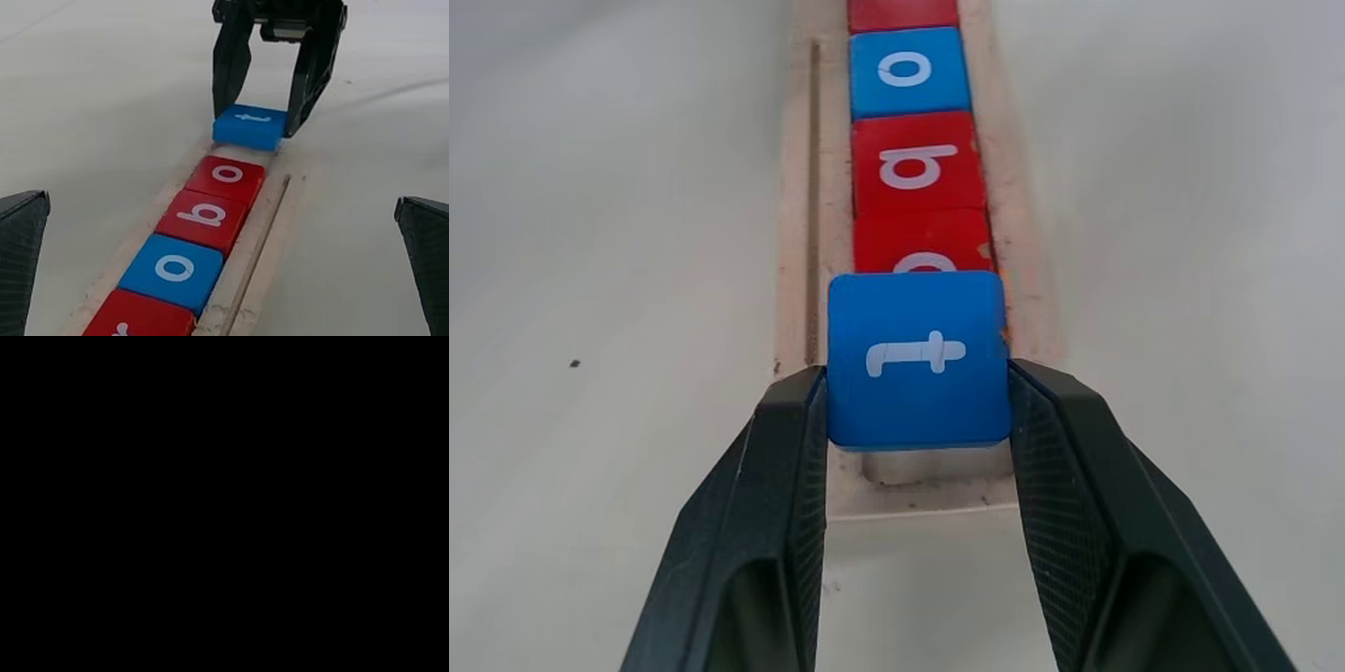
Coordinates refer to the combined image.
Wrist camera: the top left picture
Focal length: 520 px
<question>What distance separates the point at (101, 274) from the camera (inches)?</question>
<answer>Estimated at 7.8 in.</answer>
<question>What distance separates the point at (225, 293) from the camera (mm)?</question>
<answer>Around 192 mm.</answer>
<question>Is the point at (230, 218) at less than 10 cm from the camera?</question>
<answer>no</answer>
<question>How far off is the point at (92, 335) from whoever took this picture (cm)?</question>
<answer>16.7 cm or so.</answer>
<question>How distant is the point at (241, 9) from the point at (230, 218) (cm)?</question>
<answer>Best guess: 12.4 cm.</answer>
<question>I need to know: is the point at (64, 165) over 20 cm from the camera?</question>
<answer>yes</answer>
